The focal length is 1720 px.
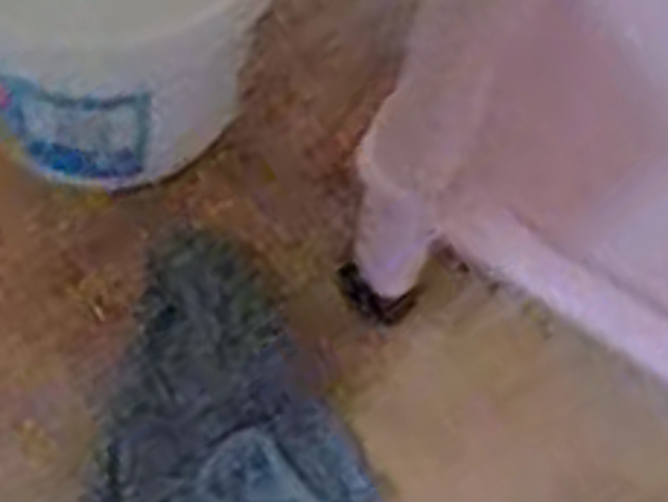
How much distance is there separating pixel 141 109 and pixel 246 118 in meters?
0.069

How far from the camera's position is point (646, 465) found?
61.7 cm

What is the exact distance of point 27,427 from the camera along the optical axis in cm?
61.3

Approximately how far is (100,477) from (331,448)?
8.1 centimetres

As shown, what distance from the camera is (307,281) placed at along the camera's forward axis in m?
0.617

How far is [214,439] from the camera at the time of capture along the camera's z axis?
0.594m

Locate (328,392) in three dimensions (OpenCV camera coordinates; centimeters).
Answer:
(-0.2, 5.0, 60.1)

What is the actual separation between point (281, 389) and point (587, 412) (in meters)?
0.112

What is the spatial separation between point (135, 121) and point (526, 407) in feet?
0.568

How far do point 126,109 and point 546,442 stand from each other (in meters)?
0.190

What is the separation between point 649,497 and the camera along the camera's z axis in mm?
612

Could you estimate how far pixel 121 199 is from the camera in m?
0.644

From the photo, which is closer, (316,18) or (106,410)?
(106,410)

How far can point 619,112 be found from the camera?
59.6 centimetres

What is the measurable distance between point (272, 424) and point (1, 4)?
17.7cm

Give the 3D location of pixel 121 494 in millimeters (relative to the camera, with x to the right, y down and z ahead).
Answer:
(-73, 84, 588)

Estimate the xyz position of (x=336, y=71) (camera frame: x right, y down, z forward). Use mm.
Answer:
(1, -70, 673)

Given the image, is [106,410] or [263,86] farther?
[263,86]

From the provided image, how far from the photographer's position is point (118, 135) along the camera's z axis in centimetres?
61.1

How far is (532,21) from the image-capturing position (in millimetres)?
578
